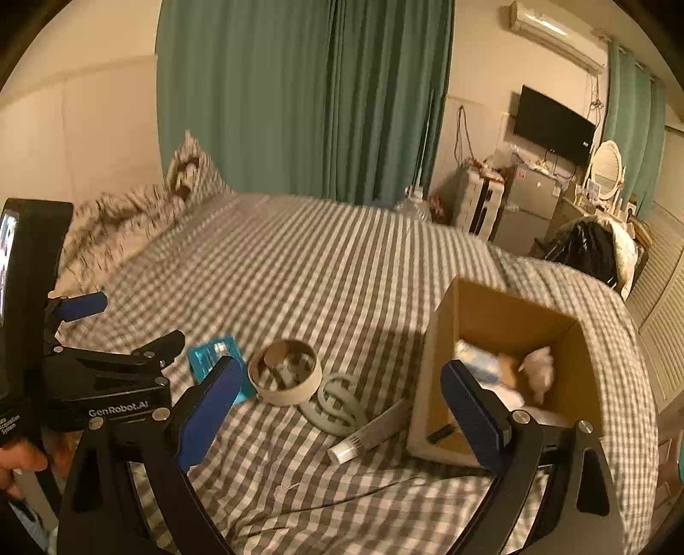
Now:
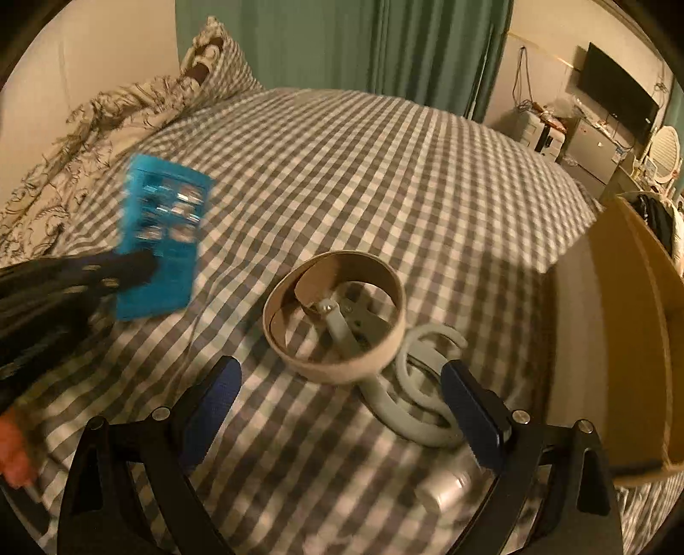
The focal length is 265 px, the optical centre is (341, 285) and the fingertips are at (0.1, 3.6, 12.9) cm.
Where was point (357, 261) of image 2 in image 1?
[295, 344]
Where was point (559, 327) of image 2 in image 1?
[421, 366]
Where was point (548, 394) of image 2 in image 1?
[413, 405]
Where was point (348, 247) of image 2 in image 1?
[292, 334]
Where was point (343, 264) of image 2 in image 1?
[289, 344]
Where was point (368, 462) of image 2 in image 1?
[305, 444]
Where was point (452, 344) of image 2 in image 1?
[350, 383]
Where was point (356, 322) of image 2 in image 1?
[296, 374]
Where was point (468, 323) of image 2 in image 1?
[361, 371]
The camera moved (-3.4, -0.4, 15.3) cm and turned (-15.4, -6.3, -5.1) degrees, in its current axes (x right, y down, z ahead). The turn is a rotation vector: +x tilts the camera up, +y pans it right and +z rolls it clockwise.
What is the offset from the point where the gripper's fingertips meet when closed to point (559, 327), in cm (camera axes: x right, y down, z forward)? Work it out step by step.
Match in image 1: (421, 366)
Lens distortion: too large to triangulate
Estimated depth ≈ 13.5 cm
Right of the camera ≈ 15.2 cm
Down from the camera ≈ 2.9 cm
Offset = (right, down, depth) - fingertips = (15.2, 2.9, 13.5) - (0.1, 3.6, 12.9) = (15.1, -0.7, 0.6) cm
Is that point where the fingertips would close? no
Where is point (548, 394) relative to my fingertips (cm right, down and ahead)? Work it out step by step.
Match in image 1: (413, 405)
Lens distortion: too large to triangulate
Estimated depth ≈ 11.9 cm
Right of the camera ≈ 13.2 cm
Down from the camera ≈ 7.0 cm
Offset = (right, down, depth) - fingertips = (13.2, 7.0, 11.9) - (0.1, 3.6, 12.9) = (13.1, 3.4, -1.0) cm
Is that point where the fingertips would close? no
